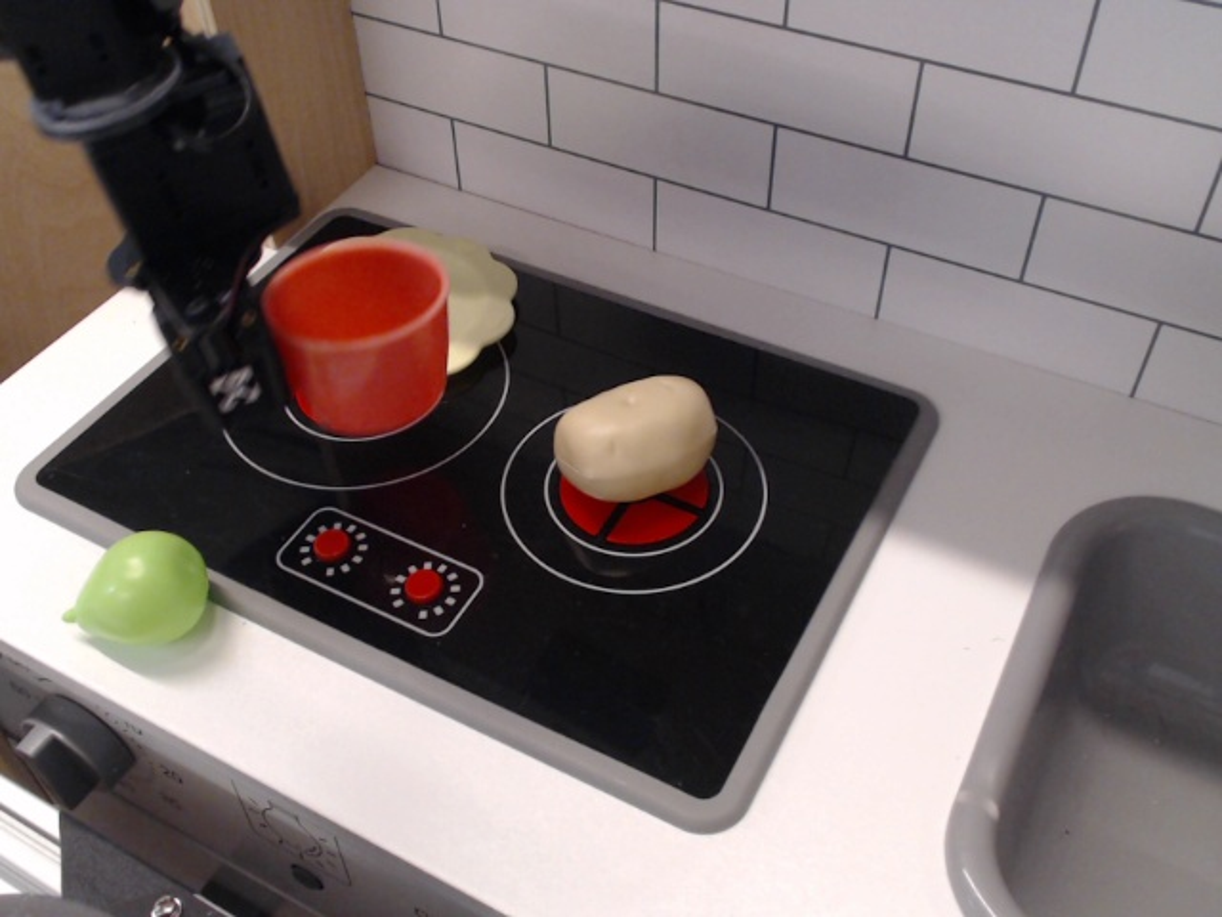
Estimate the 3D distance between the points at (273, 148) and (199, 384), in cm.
7.5
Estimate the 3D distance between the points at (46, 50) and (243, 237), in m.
0.067
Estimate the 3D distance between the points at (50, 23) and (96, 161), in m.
0.035
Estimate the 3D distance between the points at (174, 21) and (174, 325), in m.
0.081
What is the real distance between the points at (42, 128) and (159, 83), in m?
0.031
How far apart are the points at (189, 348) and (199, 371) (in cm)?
0.9
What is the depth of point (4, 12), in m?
0.273
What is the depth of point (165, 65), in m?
0.303
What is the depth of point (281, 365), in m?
0.357
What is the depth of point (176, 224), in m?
0.319
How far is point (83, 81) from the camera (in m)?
0.288
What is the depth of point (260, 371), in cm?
36.3
